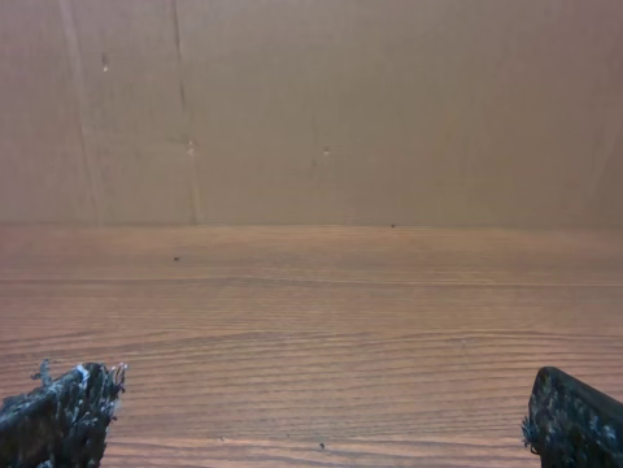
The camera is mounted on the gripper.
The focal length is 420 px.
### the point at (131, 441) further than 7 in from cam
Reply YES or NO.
YES

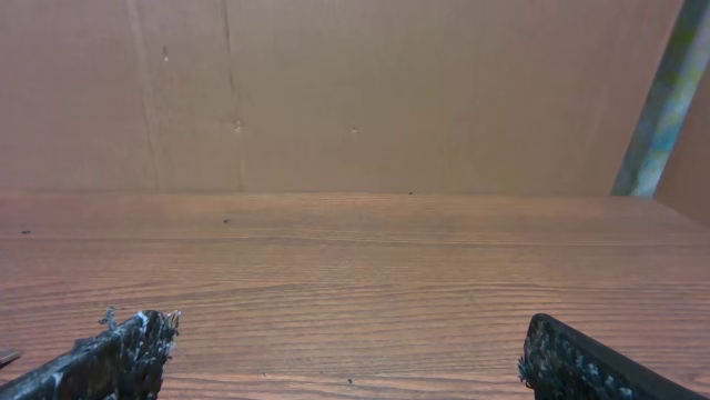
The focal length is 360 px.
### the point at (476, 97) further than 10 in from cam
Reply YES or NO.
YES

